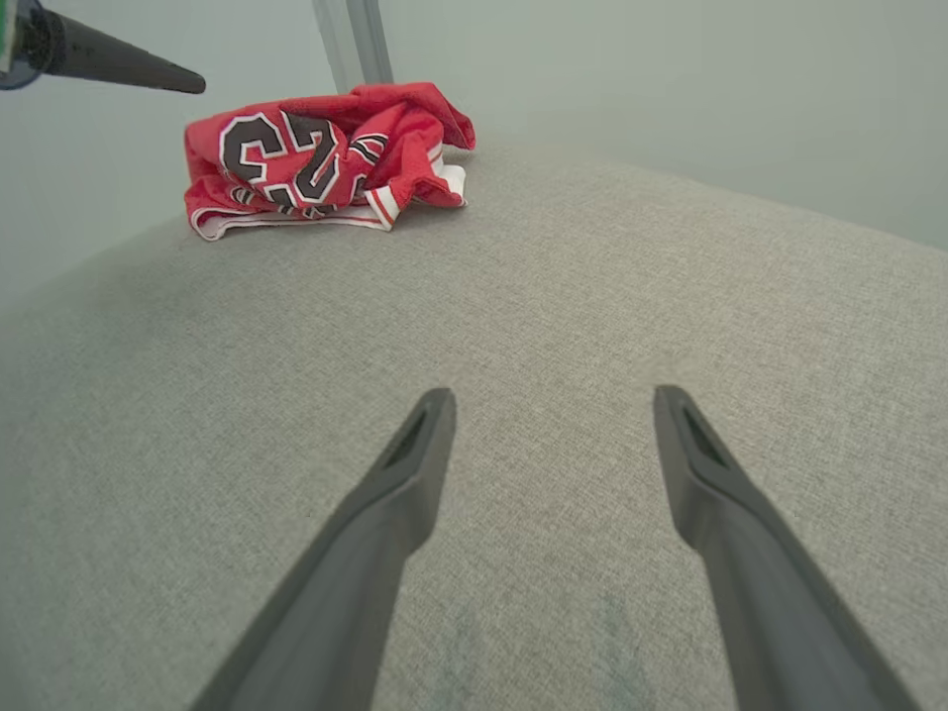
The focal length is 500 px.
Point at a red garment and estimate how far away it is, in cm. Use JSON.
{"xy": [322, 158], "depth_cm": 34.1}
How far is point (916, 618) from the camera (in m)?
0.154
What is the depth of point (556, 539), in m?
0.183
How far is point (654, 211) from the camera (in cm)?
35.3
